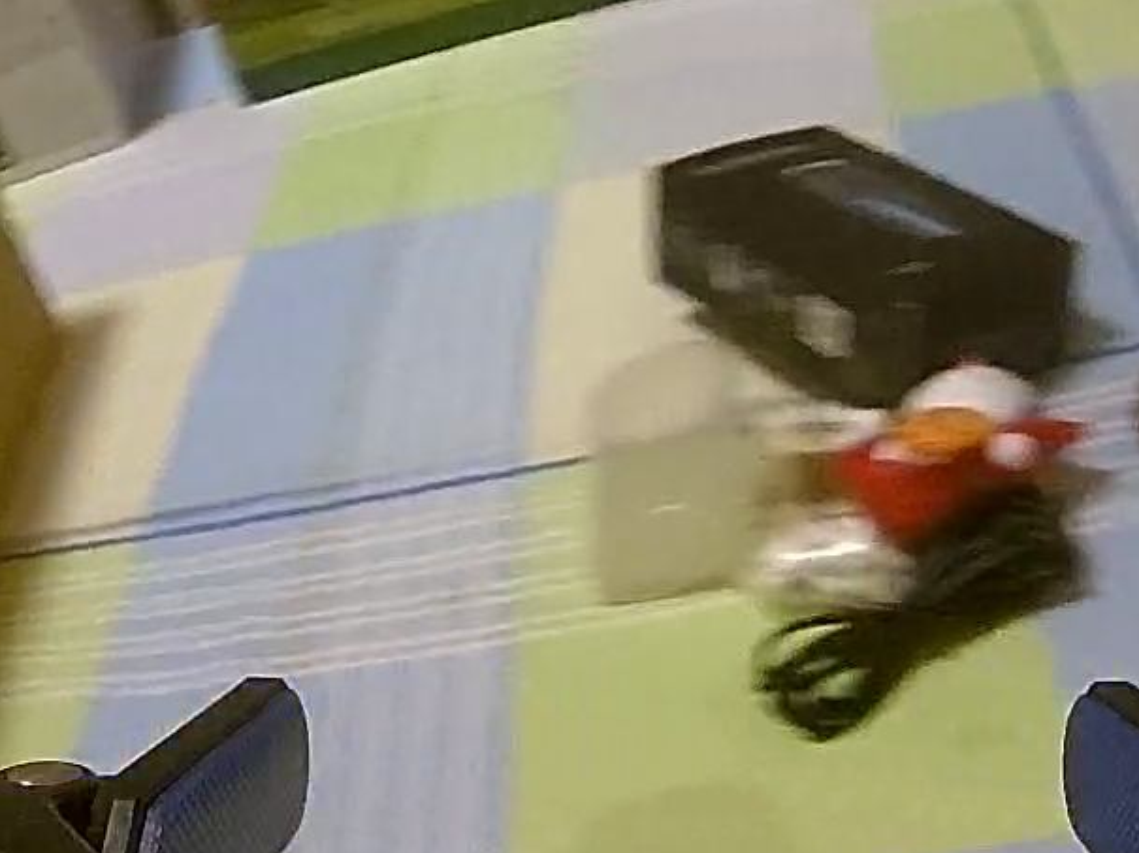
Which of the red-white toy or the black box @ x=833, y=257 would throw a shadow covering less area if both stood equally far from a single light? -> the red-white toy
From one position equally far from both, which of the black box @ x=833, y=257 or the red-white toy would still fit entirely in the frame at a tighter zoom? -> the red-white toy
